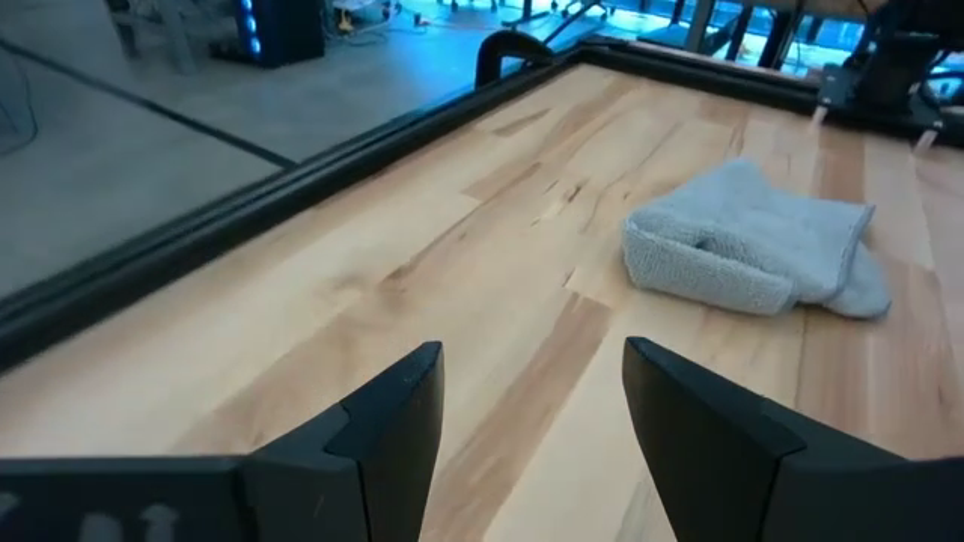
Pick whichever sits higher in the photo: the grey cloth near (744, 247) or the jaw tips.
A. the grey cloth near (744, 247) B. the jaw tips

A

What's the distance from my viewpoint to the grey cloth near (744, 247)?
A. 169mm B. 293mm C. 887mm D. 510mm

B

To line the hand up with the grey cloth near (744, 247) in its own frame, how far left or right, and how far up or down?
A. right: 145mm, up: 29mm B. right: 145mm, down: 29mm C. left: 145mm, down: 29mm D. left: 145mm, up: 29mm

B

